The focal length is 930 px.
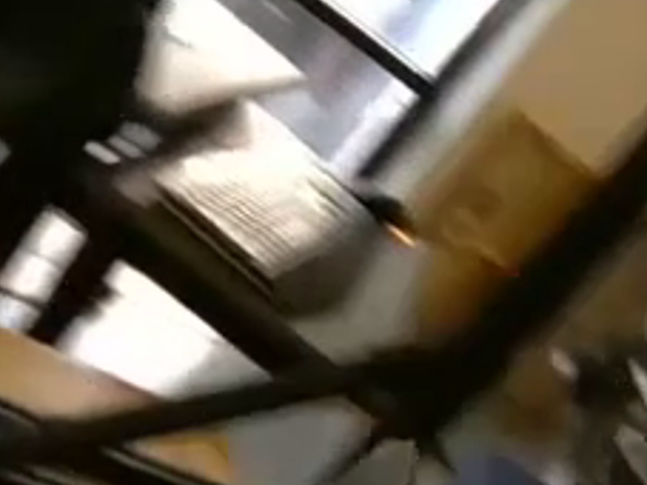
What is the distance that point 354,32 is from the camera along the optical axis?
3594 millimetres

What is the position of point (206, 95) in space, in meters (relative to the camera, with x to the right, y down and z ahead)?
(-0.122, -0.155, 1.026)

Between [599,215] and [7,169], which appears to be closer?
[599,215]

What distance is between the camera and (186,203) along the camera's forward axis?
91.1 cm

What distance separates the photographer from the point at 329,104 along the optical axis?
12.101 ft

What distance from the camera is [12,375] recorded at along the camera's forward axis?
26.30 inches

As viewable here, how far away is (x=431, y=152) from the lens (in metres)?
3.61

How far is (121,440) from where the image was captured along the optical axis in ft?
1.86

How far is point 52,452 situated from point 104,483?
0.239 ft

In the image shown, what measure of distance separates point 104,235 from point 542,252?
1.507ft

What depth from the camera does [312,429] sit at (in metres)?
0.79

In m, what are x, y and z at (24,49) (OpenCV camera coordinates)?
(-0.093, -0.060, 0.309)

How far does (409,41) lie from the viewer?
365.4 cm

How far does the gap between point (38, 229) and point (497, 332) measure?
49.4cm

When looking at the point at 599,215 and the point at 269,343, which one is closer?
the point at 599,215

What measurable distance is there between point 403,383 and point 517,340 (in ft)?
0.26

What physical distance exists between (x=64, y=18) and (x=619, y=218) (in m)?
0.36

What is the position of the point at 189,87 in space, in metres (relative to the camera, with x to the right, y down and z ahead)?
(-0.134, -0.157, 0.985)

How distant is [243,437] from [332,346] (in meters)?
0.16

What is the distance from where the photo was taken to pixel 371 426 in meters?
0.61
